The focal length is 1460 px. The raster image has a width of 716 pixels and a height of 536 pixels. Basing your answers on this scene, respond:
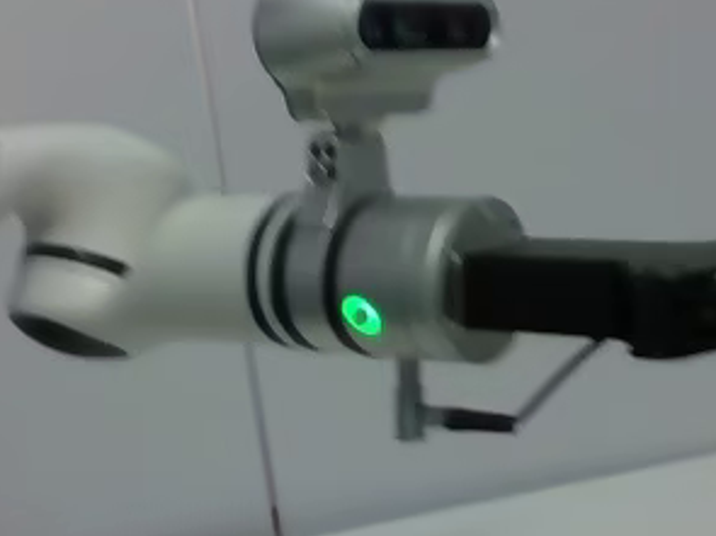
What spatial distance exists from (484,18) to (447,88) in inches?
12.63

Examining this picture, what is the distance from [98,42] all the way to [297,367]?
21.8 cm

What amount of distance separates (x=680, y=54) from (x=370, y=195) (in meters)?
0.393

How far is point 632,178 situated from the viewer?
2.953 ft

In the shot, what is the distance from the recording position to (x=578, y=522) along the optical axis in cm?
82.2

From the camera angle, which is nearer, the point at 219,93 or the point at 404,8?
the point at 404,8

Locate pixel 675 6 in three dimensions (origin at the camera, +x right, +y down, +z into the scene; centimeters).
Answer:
(19.4, -16.0, 89.6)

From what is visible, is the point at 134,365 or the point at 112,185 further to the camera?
the point at 134,365

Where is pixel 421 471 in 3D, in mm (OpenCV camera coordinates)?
(38, 125, 892)

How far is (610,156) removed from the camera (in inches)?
35.30

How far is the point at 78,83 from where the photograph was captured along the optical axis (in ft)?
2.761

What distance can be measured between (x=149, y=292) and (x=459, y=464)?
341 millimetres

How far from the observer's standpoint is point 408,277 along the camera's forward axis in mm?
538

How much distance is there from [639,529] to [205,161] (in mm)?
323

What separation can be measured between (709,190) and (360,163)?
1.313ft

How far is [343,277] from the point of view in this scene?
556mm

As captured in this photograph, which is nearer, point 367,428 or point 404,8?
point 404,8

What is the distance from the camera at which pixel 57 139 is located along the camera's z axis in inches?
24.15

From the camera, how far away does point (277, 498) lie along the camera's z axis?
0.880m

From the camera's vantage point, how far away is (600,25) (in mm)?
889

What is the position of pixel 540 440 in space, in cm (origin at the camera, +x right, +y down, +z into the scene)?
(11.3, 10.7, 90.3)
